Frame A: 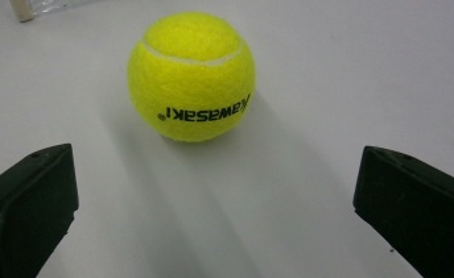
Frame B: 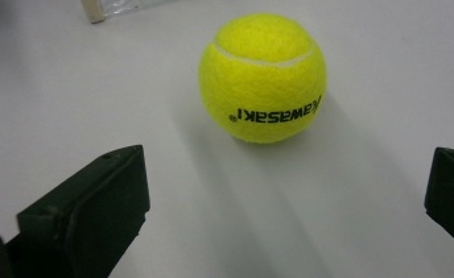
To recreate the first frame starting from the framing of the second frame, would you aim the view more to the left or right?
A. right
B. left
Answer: A
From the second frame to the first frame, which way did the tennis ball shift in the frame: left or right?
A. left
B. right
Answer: A
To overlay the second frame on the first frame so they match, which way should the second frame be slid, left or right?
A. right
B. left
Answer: B
